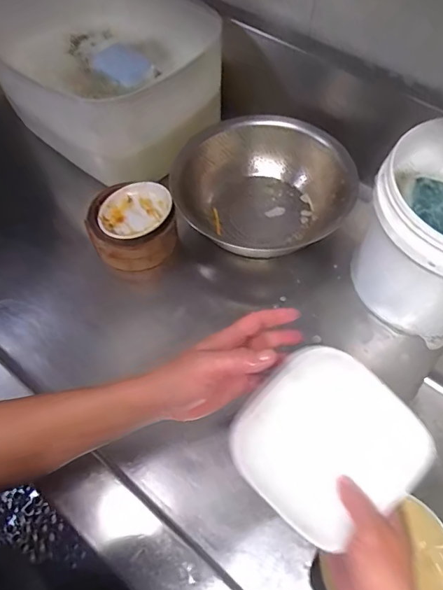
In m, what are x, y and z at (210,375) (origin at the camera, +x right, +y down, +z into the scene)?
(-0.010, 0.072, 0.386)

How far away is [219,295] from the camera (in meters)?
0.793

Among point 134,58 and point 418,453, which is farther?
point 134,58

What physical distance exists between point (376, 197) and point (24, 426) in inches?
18.06

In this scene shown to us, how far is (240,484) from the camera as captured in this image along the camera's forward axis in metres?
0.520

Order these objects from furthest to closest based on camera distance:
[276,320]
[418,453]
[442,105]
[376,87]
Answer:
[376,87] → [442,105] → [276,320] → [418,453]

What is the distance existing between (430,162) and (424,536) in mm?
609

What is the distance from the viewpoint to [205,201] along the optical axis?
2.303 feet

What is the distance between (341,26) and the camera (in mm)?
640

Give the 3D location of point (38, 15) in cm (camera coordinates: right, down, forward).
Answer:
(-30.7, -46.9, 73.9)

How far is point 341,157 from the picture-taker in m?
0.658

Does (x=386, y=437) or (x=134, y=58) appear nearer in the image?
(x=386, y=437)

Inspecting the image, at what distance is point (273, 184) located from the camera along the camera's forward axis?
0.760 metres

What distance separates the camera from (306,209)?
0.730m

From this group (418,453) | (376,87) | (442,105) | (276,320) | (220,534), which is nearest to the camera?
(418,453)

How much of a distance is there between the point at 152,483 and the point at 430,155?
1.805 ft

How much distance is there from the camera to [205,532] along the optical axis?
50.8 cm

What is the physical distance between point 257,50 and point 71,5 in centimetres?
33.1

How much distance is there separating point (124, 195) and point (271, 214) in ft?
0.774

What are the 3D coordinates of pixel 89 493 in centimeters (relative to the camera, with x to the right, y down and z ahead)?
(-15.2, 22.7, 49.4)

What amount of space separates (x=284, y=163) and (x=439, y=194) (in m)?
0.289

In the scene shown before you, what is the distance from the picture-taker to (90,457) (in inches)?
20.87

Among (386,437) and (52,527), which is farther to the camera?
(52,527)
